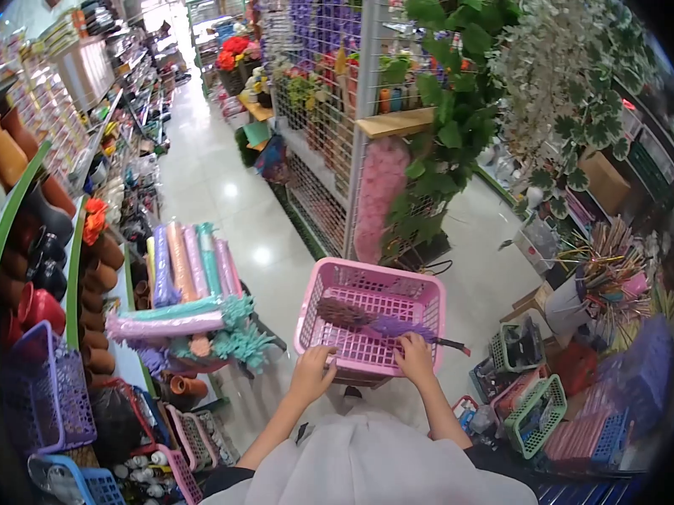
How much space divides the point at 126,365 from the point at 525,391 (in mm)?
2149

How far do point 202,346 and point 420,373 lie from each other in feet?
1.59

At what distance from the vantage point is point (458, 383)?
1309 mm

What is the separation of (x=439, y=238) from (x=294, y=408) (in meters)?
1.67

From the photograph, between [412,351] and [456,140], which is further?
[456,140]

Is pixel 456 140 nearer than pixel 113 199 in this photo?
Yes

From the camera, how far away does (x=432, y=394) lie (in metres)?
0.45

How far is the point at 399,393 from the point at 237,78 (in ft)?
8.26

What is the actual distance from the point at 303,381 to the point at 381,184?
2.086 ft

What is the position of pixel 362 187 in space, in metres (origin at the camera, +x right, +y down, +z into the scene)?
(0.087, -0.220, 0.852)

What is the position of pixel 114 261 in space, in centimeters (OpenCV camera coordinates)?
(-104.6, 4.8, 88.4)

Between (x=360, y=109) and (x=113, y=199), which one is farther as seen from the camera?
(x=113, y=199)

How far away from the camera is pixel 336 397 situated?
1230 millimetres

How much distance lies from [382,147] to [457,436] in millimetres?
771

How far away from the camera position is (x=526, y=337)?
3.971 ft

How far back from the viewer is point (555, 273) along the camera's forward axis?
147.4 centimetres

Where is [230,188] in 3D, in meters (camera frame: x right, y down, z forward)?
(-2.849, -1.738, 6.396)

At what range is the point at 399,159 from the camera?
2.491ft

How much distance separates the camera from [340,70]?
2.124 feet

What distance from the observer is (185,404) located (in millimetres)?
998

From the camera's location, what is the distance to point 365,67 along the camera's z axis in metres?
0.53
